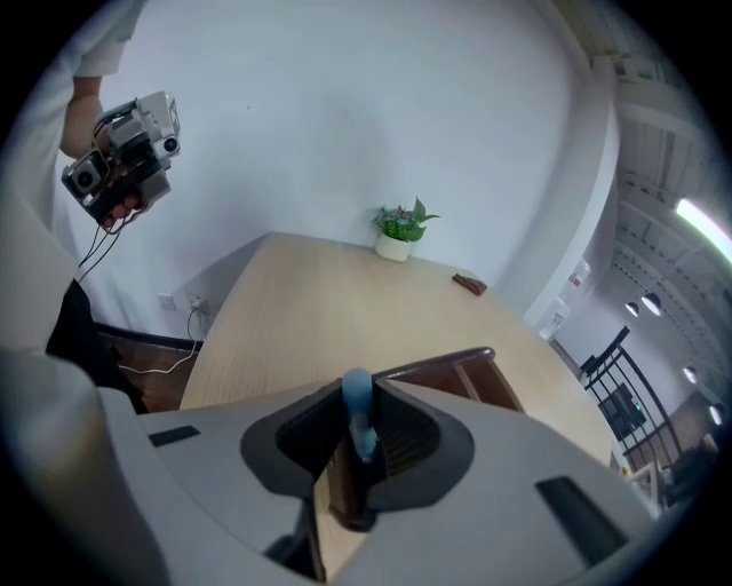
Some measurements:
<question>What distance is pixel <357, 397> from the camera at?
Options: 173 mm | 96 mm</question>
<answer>96 mm</answer>
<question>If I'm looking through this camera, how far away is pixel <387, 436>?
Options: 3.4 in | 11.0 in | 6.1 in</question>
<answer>3.4 in</answer>
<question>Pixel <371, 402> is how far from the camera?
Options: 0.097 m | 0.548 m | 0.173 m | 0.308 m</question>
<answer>0.097 m</answer>
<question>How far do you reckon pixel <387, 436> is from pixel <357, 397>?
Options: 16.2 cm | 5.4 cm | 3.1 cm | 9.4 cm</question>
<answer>3.1 cm</answer>
